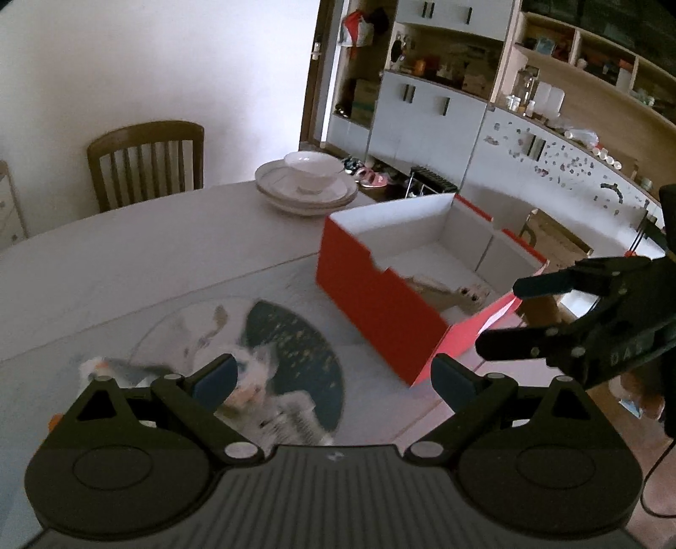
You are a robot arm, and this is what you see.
[request] Depth reading at the spot at pixel (417, 36) in metres?
[reply] 2.04 meters.
[request] Depth reading at the spot at pixel (424, 379) in metres?
[reply] 0.36 meters.
[request] What is the Euclidean distance between the spot at pixel (424, 379) and the spot at pixel (334, 114) in metres?
[reply] 3.05 meters.
[request] In this picture, how far from the camera is the spot at pixel (334, 114) in metres?
[reply] 2.83 meters.
[request] Tell me if the spot at pixel (531, 54) is farther away than the spot at pixel (72, 259).
[reply] Yes.
[request] Say the depth of the spot at pixel (376, 364). Use metres.
[reply] 0.36 meters.
[request] What distance is the spot at pixel (496, 154) from the camera at in metres?
[reply] 1.73 meters.
[request] Estimate, in the real 3D scene, the distance from the spot at pixel (417, 36) to the spot at pixel (496, 154). Use metres.
[reply] 1.36 meters.
